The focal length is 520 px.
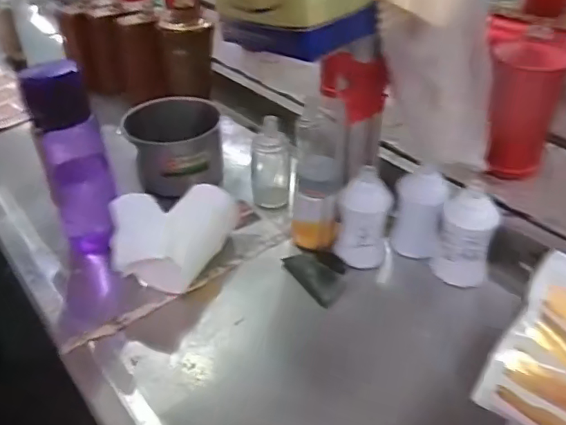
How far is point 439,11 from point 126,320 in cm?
43.2

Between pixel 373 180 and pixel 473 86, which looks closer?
pixel 473 86

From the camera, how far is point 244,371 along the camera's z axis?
0.53 meters

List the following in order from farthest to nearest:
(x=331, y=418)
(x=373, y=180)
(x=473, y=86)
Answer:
(x=373, y=180) → (x=331, y=418) → (x=473, y=86)

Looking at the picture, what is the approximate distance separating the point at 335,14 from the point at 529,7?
2.964 feet

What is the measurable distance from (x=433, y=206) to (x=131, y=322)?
0.35 metres

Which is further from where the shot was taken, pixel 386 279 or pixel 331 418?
pixel 386 279

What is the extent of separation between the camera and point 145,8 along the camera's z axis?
90.1 centimetres

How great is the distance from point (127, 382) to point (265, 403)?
0.441ft

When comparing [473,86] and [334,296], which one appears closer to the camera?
[473,86]

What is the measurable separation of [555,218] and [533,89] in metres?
0.16

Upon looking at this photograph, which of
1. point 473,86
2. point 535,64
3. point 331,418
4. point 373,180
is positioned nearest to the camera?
point 473,86

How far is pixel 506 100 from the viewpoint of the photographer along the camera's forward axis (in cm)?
67.3

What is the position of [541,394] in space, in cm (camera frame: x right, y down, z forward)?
(19.7, 13.8, 40.3)

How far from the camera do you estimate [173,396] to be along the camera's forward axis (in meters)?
0.49

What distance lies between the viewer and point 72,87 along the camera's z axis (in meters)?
0.53

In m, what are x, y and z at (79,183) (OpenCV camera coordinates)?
(-0.229, -0.032, 0.576)

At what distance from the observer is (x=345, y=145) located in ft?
2.11

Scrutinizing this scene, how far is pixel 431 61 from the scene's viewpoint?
49.0cm

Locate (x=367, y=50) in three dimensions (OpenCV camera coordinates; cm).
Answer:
(9.0, -17.4, 55.0)

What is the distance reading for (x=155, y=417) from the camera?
18.26 inches

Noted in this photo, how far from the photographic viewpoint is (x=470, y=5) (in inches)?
17.72

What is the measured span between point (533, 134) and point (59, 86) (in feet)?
1.89
